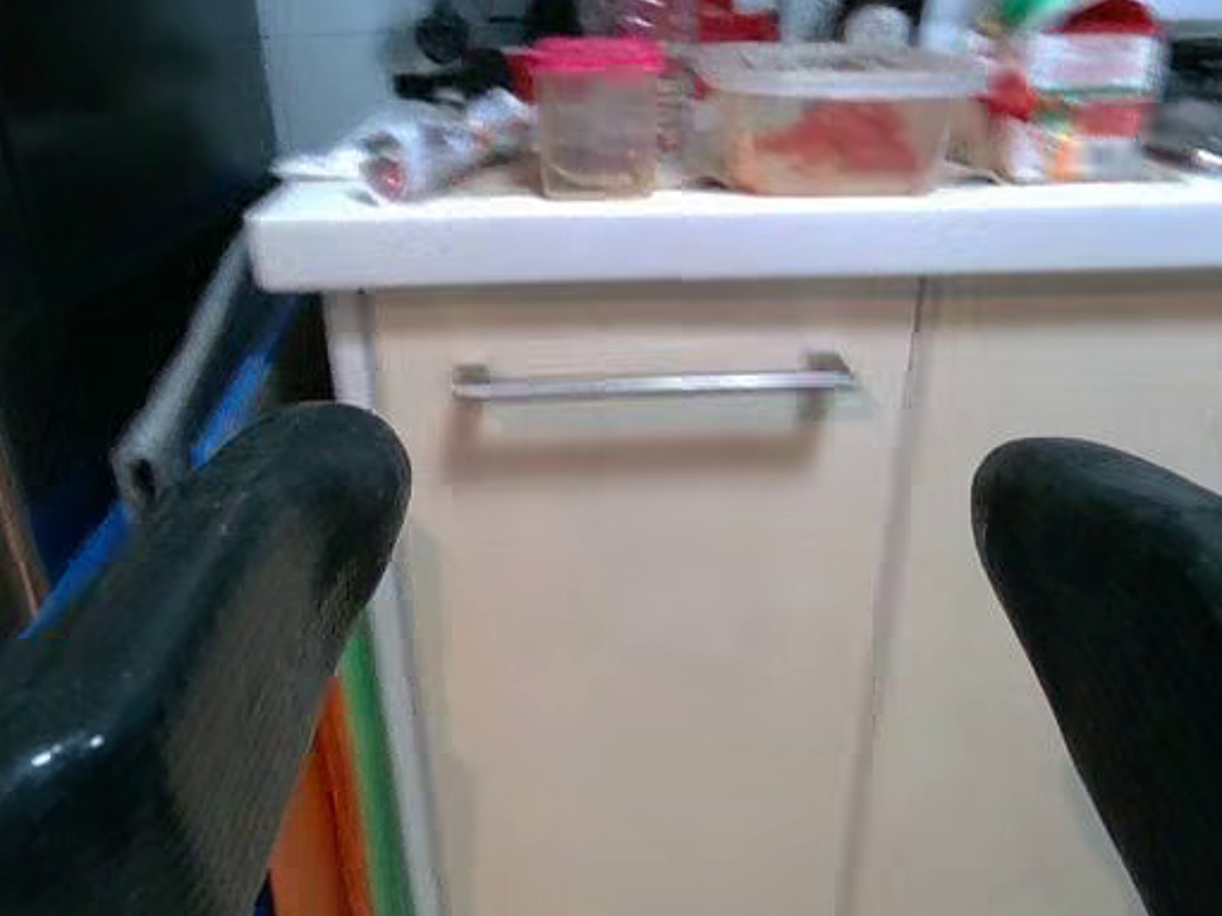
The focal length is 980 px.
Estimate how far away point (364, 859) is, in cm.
58.8
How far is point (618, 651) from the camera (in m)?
0.585
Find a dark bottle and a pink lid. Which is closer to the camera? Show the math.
Dark bottle: at (883, 5), depth ~ 83.3 cm
Pink lid: at (560, 53), depth ~ 46.4 cm
Compare the depths: 46.4 < 83.3
Closer to the camera: pink lid
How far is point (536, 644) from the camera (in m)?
0.581
